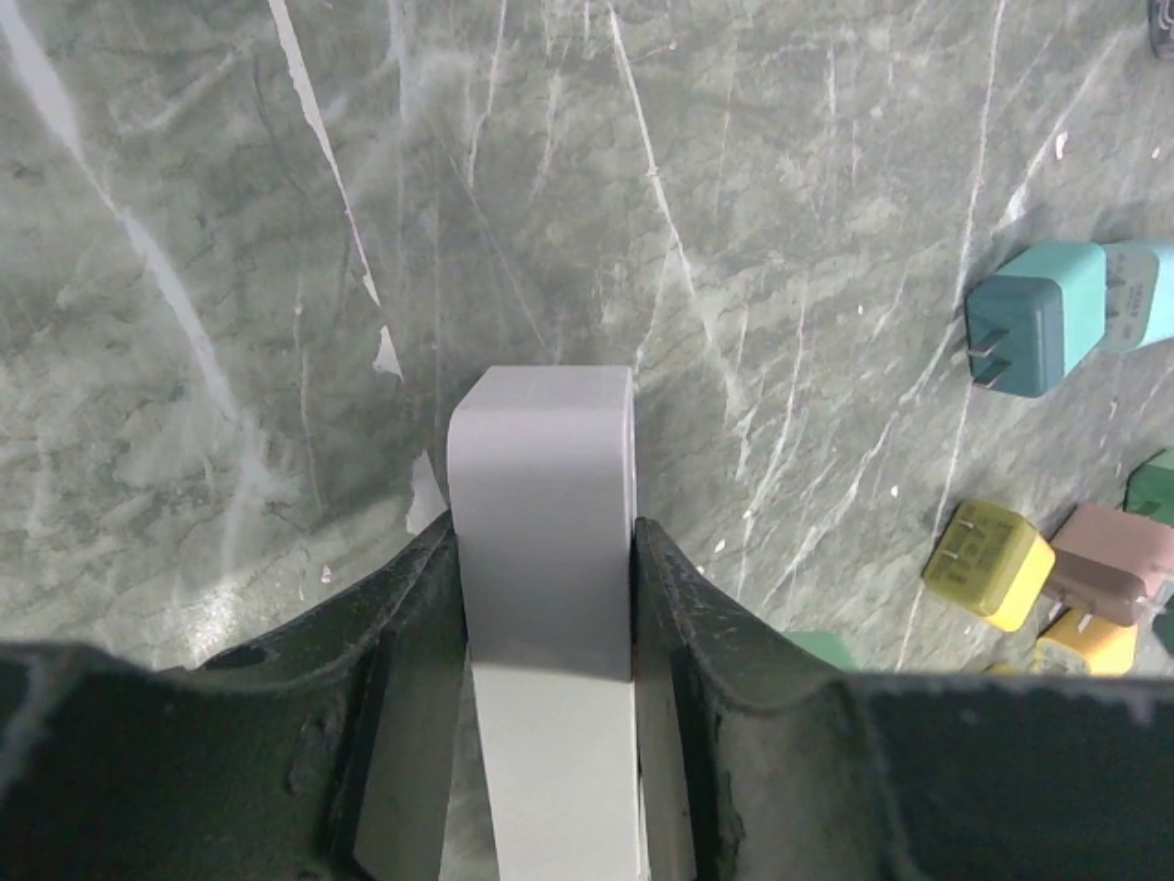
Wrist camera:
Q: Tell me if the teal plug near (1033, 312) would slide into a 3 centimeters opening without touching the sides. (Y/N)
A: N
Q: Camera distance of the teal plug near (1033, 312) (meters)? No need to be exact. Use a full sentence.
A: In this image, the depth of the teal plug near (1033, 312) is roughly 0.24 meters.
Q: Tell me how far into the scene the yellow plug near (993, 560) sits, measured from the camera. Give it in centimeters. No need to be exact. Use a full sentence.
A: From the lens, the yellow plug near (993, 560) is about 27 centimeters away.
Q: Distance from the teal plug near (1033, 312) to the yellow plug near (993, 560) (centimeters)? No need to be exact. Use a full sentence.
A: The 3D distance between the yellow plug near (993, 560) and the teal plug near (1033, 312) comes to 9 centimeters.
